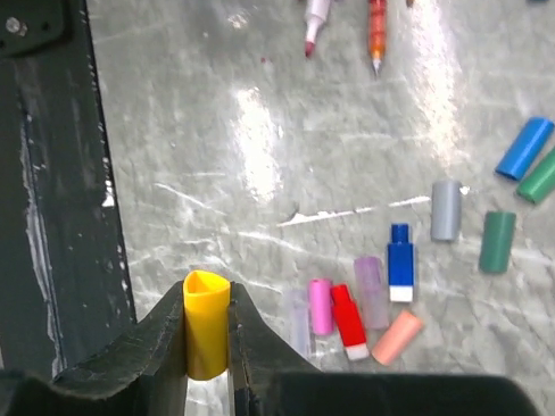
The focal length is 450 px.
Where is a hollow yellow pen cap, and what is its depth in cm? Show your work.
Position in the image: (207, 291)
Edge pixels: (206, 272), (206, 379)
Span in pixels = 379 - 272 = 107 px
True span ~ 3.0 cm
Distance = focal length * true span / span in pixels = 450 * 3.0 / 107 = 12.6 cm
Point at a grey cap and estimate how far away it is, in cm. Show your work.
Position in the image: (447, 189)
Edge pixels: (445, 240), (447, 180)
Span in pixels = sqrt((447 - 445)**2 + (240 - 180)**2) = 60 px
True span ~ 3.1 cm
Distance = focal length * true span / span in pixels = 450 * 3.1 / 60 = 23.2 cm
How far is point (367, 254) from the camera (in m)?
0.251
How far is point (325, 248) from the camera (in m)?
0.258
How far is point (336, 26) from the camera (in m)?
0.251
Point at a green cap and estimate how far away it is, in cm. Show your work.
Position in the image: (497, 236)
Edge pixels: (493, 273), (501, 211)
Span in pixels = sqrt((501 - 493)**2 + (273 - 211)**2) = 63 px
True span ~ 3.1 cm
Distance = focal length * true span / span in pixels = 450 * 3.1 / 63 = 22.1 cm
